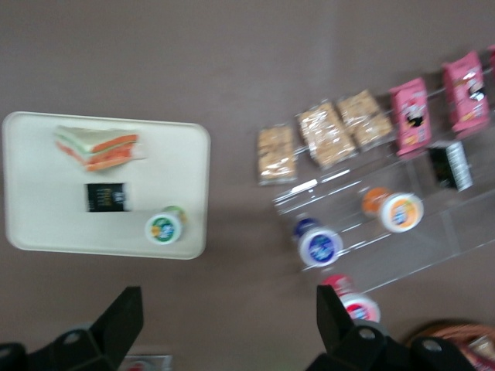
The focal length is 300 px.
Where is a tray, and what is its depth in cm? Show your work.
Position in the image: (32, 223)
Edge pixels: (100, 254), (108, 118)
Size in the image = √((108 - 100)² + (254 - 118)²) = 136 px
True size ≈ 26.7 cm
Distance from the camera = focal length · true size / size in the image = 300 · 26.7 / 136 = 58.9 cm
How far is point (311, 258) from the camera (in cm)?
43.1
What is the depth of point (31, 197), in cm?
57.5
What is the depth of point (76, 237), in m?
0.587
